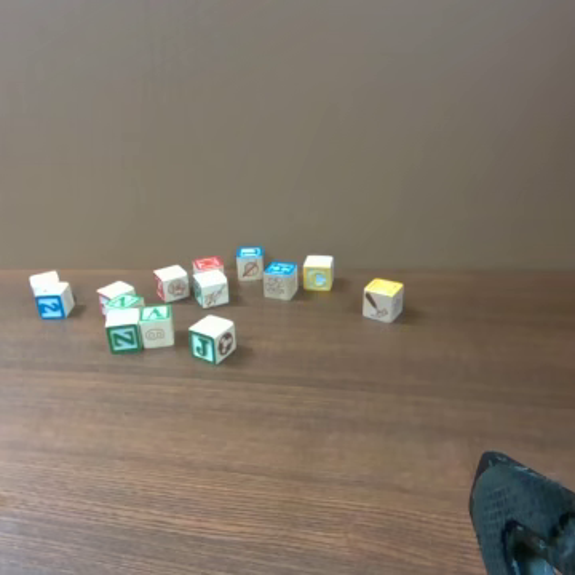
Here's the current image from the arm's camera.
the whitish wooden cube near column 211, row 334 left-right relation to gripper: Left
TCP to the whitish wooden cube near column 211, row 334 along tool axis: 32.5 centimeters
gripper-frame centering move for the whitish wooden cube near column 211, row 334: Left: 1.1 centimeters, then down: 15.7 centimeters
